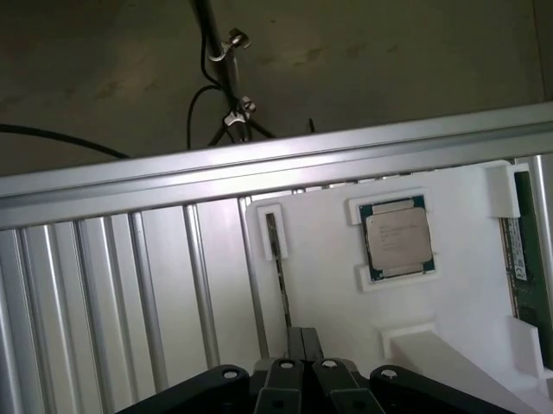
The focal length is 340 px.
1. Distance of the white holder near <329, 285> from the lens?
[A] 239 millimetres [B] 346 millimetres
[A] 239 millimetres
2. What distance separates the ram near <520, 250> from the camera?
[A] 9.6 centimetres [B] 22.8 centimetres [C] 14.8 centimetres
[B] 22.8 centimetres
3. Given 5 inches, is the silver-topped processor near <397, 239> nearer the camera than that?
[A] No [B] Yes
[A] No
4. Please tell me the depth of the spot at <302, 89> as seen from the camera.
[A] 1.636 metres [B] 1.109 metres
[B] 1.109 metres
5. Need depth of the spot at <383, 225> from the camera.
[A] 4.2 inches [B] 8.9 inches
[B] 8.9 inches
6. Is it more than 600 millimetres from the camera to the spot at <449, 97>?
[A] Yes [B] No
[A] Yes
